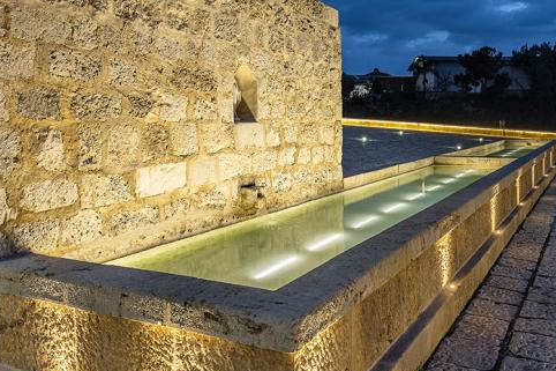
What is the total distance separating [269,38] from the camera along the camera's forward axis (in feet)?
14.4

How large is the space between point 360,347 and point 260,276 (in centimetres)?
127

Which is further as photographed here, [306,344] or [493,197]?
[493,197]

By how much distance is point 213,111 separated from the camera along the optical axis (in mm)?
3804

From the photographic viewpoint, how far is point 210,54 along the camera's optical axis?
374 cm

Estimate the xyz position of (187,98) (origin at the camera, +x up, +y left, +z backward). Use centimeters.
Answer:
(63, 63, -355)

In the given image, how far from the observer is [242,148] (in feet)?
13.6

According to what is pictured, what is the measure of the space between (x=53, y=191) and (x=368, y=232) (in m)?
2.35

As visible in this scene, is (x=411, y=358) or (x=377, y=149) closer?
(x=411, y=358)

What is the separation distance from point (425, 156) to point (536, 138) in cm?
1343

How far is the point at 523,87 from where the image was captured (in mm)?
40443

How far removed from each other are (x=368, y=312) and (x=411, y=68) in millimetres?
50594

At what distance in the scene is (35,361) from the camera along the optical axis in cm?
239

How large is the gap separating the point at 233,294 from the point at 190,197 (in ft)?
6.45

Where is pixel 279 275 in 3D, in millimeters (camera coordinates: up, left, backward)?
(-557, -28, -3197)

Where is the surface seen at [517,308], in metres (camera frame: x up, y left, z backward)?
(-0.79, -1.56, -3.09)

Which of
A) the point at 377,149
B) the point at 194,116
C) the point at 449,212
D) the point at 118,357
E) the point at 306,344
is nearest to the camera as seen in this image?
the point at 306,344

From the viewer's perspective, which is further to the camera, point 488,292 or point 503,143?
point 503,143

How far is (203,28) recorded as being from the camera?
12.0ft

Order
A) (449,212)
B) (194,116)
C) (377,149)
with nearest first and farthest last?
(449,212)
(194,116)
(377,149)

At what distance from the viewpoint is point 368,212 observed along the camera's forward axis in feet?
16.1

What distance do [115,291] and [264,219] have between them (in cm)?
248

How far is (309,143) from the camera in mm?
5120
